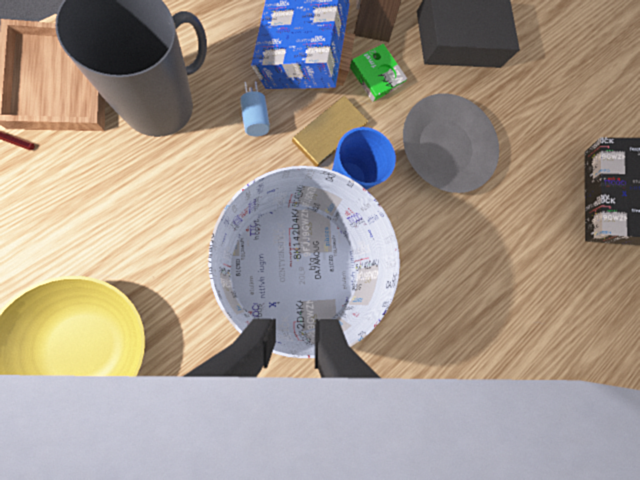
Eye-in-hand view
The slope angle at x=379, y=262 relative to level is 86 degrees.
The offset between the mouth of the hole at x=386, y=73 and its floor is 0.5 cm.
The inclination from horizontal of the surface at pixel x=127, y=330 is 38 degrees.
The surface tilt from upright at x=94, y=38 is 2 degrees.
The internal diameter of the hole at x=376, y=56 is 1.2 cm.
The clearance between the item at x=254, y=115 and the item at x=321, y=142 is 3.0 cm.
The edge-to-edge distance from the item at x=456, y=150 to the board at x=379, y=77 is 3.6 cm.
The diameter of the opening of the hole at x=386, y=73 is 2.8 cm.
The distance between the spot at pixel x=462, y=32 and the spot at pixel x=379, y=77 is 13.2 cm.
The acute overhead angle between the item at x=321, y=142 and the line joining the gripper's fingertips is 45 degrees.
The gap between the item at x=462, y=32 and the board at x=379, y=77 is 4.9 cm.
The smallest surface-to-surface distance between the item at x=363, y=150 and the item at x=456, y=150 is 5.5 cm.
